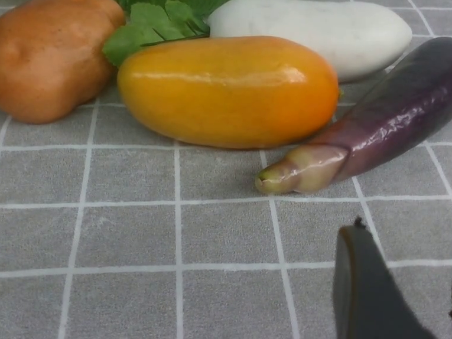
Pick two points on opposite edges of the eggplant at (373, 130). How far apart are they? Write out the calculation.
True span ≈ 3.4 cm
Opposite edges: (354, 106), (395, 157)
Span in pixels = sqrt((395 - 354)^2 + (157 - 106)^2) = 65 px
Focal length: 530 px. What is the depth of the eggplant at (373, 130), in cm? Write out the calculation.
Distance from the camera = focal length * true span / span in pixels = 530 * 3.4 / 65 = 27.7 cm
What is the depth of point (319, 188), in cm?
26.9
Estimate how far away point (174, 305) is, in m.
0.231
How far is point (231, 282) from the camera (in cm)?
24.0
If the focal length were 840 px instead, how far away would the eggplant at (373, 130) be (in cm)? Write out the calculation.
Distance from the camera = focal length * true span / span in pixels = 840 * 3.4 / 65 = 43.9 cm
